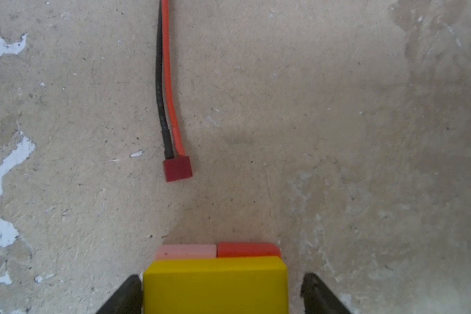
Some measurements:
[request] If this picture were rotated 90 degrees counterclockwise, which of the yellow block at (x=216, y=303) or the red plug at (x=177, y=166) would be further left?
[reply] the red plug
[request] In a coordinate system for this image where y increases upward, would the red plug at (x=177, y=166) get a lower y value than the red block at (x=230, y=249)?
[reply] no
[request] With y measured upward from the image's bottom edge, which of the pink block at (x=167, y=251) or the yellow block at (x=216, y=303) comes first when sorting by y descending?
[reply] the pink block
